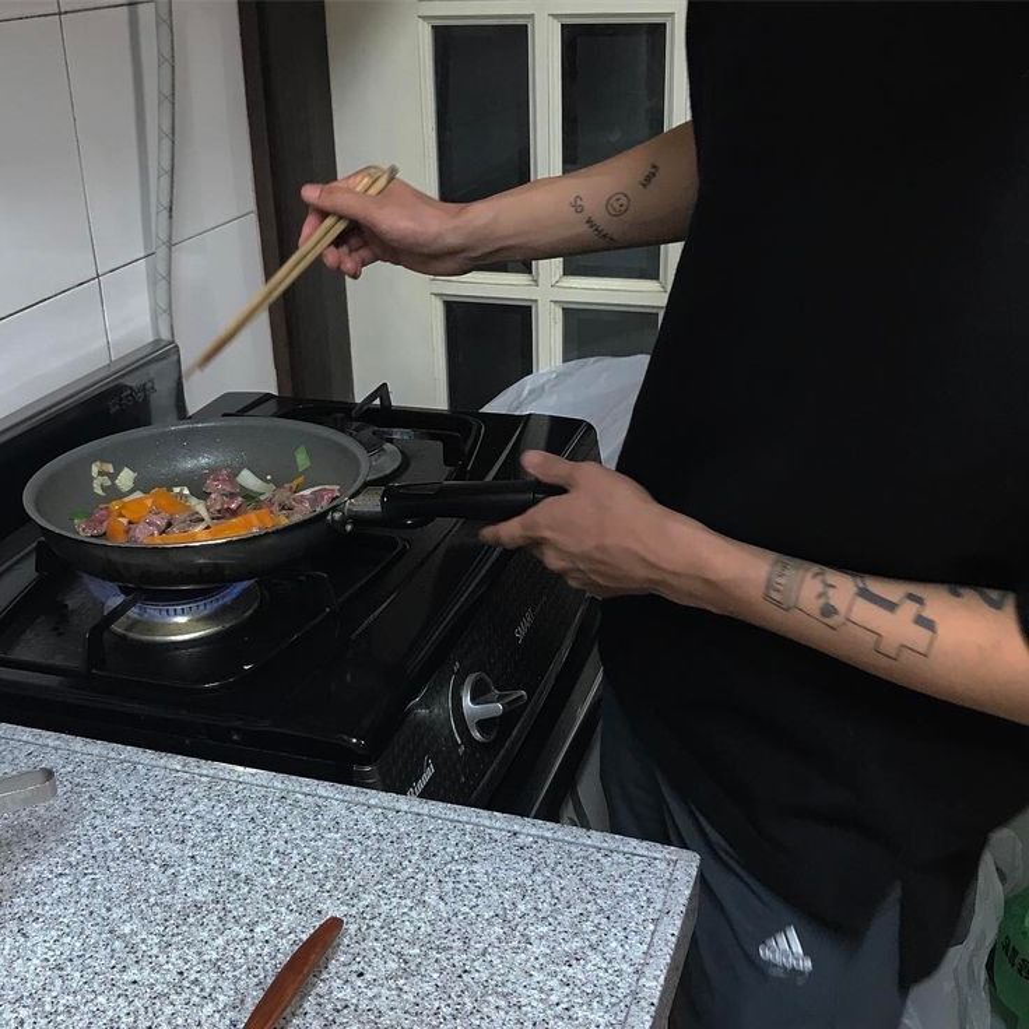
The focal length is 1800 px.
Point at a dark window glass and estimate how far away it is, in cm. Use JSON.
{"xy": [611, 116], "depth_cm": 191.2}
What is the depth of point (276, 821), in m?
1.147
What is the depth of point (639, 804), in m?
1.451
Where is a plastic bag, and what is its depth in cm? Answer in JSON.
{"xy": [582, 396], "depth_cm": 189.5}
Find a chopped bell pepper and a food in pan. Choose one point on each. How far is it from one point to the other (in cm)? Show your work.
Chopped bell pepper: at (224, 529), depth ≈ 139.3 cm
Food in pan: at (199, 515), depth ≈ 144.8 cm
Offset across the image ≈ 3.1 cm
Depth offset = 144.8 - 139.3 = 5.5 cm
Straight-line distance = sqrt(offset across the image^2 + depth offset^2) = sqrt(3.1^2 + 5.5^2) = 6.3 cm
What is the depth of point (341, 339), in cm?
208.9
